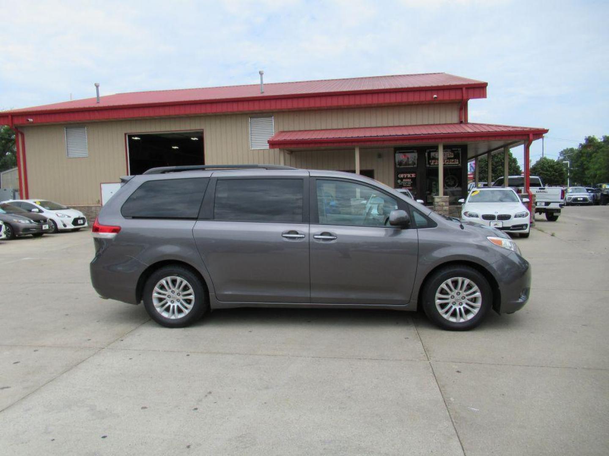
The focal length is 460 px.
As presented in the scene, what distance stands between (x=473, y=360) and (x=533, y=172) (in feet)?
228

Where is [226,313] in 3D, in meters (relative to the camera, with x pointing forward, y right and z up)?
(5.72, -0.97, -1.07)

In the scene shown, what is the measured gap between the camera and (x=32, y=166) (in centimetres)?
2048

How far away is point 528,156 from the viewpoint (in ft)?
56.4

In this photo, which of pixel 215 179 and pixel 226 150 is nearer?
pixel 215 179

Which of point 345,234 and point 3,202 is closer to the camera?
point 345,234

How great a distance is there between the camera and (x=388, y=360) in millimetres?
4121

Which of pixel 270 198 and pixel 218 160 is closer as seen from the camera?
pixel 270 198

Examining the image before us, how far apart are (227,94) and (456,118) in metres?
9.96

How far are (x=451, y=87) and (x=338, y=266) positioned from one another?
48.3ft

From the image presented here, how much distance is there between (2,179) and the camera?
168ft

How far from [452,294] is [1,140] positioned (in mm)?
70505

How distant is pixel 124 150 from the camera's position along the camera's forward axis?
1964cm

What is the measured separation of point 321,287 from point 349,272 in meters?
0.34

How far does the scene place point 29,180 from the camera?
2062 cm

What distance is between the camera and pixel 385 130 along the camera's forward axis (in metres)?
17.4

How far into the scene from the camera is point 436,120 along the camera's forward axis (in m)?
18.2

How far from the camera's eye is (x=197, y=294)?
5062mm

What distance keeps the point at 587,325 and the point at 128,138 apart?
62.2 ft

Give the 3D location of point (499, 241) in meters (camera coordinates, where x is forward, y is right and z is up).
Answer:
(4.92, 2.09, -0.15)

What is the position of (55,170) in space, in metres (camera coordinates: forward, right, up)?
(20.23, -11.01, 2.55)
